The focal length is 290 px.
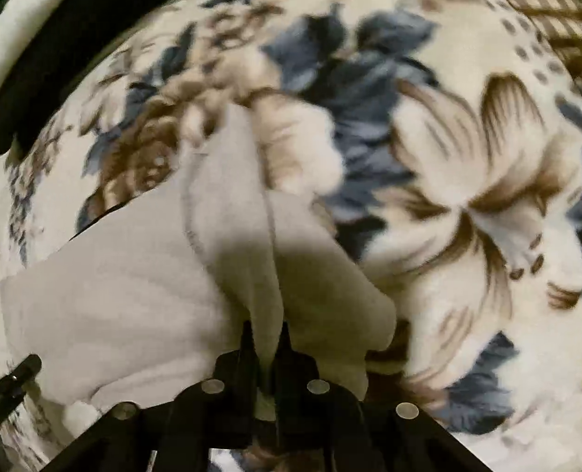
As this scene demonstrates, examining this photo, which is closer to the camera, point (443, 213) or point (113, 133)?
point (443, 213)

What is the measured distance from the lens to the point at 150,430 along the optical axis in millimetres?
57

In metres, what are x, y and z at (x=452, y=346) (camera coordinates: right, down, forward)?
(0.089, 0.058, 0.129)

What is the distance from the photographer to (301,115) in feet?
0.502

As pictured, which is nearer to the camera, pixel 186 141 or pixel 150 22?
pixel 186 141

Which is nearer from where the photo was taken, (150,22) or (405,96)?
(405,96)

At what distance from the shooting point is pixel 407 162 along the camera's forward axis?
0.449 ft

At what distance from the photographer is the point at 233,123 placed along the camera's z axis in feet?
0.534

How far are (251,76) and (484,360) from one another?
0.724ft

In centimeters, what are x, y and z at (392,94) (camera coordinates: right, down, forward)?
(5.7, -7.8, 13.7)

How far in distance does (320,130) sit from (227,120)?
0.192 feet

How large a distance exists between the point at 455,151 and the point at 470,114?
0.98 inches

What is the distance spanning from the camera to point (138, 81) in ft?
0.656

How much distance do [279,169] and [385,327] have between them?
0.103 metres

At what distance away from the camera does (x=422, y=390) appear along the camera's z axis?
13.3 cm

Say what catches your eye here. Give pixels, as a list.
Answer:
- cloth (155, 294)

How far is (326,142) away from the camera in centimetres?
15.0

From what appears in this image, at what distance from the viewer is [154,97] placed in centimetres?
18.9
